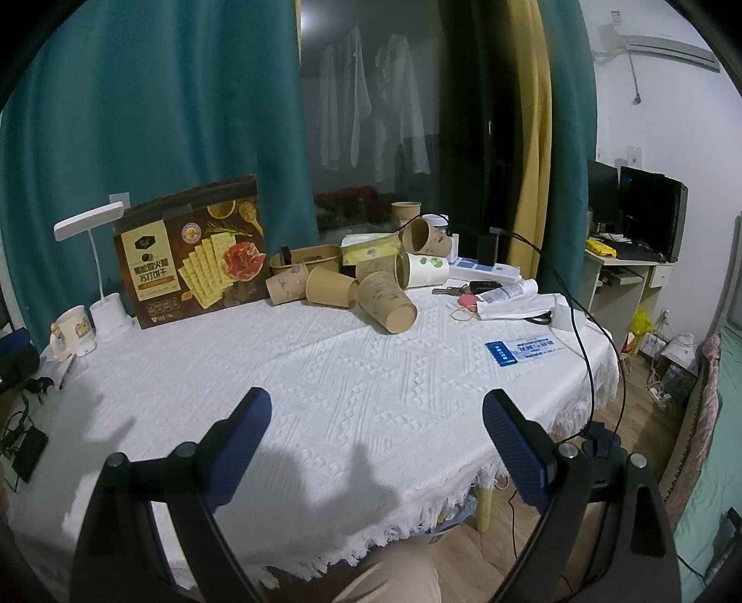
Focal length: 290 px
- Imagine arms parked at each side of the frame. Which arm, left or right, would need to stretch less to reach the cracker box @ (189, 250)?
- Left.
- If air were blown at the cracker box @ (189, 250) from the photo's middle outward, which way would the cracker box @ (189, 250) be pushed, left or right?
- Left.
